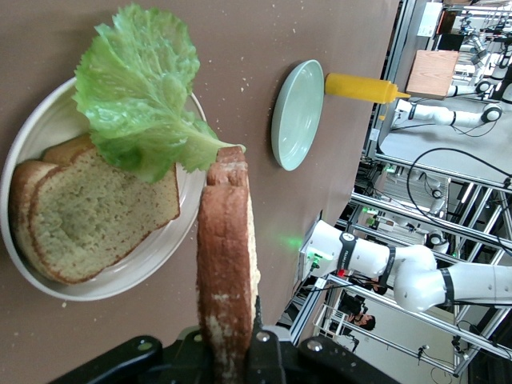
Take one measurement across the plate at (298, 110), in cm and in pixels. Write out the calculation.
Actual size ≈ 18.9 cm
Opposite edges: (283, 167), (310, 60)
Apparent size = √((310 - 283)² + (167 - 60)²) = 110 px
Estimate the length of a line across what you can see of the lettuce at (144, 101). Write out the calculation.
Actual size ≈ 10.1 cm
Opposite edges: (113, 17), (169, 166)
Apparent size = √((169 - 113)² + (166 - 17)²) = 159 px
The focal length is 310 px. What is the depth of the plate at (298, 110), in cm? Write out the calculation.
Distance = focal length × actual size / apparent size = 310 × 18.9 / 110 = 53.3 cm
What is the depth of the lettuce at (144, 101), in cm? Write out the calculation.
Distance = focal length × actual size / apparent size = 310 × 10.1 / 159 = 19.7 cm
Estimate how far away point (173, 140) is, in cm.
22.0
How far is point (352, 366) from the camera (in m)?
0.10
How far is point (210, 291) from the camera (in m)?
0.10
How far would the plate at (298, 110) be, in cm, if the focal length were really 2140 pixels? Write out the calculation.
Distance = focal length × actual size / apparent size = 2140 × 18.9 / 110 = 367.7 cm
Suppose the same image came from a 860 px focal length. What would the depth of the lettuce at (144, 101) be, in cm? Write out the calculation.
Distance = focal length × actual size / apparent size = 860 × 10.1 / 159 = 54.6 cm
